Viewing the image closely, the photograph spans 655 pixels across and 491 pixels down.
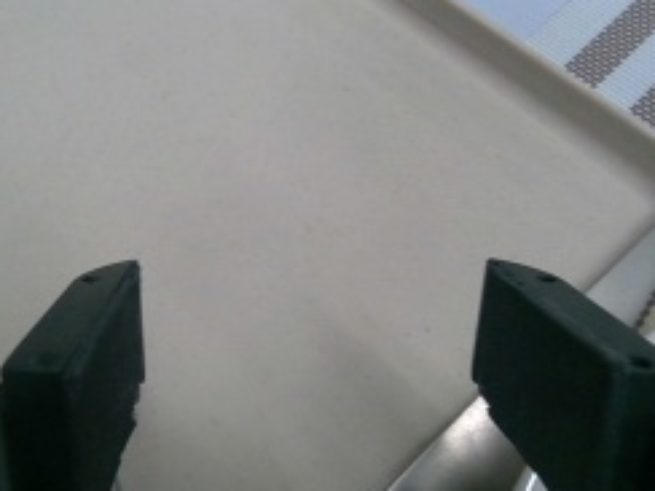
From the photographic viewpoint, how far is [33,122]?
17.8 centimetres

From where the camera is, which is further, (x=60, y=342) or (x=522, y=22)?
(x=522, y=22)

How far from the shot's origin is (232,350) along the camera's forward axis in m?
0.151

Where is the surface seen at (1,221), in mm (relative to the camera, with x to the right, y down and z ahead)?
(-97, -7, 164)

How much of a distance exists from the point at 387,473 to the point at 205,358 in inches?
2.11

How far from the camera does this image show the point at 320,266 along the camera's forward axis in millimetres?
160

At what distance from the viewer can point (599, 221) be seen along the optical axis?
167mm

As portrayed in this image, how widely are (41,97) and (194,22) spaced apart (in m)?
0.056

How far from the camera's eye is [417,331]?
15.4cm

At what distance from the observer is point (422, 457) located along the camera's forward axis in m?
0.140

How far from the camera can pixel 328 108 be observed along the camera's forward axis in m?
0.180

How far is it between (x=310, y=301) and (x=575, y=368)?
3.41 inches

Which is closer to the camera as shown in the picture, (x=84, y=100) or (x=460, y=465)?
(x=460, y=465)

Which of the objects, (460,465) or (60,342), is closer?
(60,342)

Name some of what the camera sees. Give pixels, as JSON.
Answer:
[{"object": "knife", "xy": [495, 435]}]

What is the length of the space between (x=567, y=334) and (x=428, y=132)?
108 mm

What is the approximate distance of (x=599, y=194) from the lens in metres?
0.170

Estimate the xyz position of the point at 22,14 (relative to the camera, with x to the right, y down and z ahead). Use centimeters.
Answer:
(-10.6, -8.1, 19.4)
